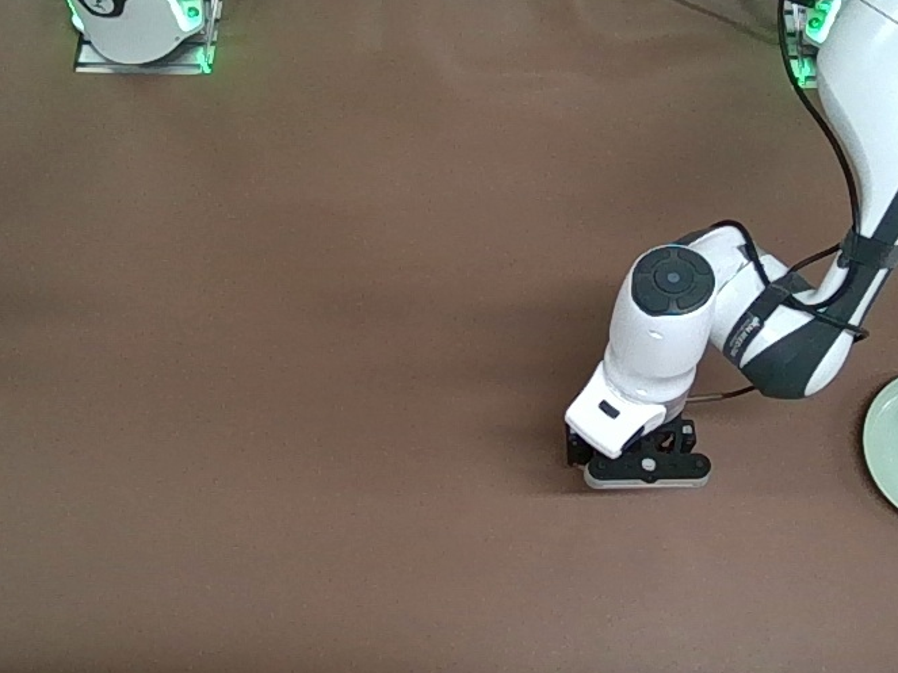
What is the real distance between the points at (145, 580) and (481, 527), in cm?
39.5
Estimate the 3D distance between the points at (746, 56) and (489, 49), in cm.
36.7
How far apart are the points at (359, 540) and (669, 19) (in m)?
0.86
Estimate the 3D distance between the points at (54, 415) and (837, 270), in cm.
91.6
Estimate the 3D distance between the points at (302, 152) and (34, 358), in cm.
43.9
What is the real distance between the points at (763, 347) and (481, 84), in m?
0.66
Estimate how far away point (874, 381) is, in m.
1.11
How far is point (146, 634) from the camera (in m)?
1.01
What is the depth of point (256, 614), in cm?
101.5
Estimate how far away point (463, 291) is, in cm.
114.8
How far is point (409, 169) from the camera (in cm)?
120.6
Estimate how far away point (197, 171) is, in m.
1.20
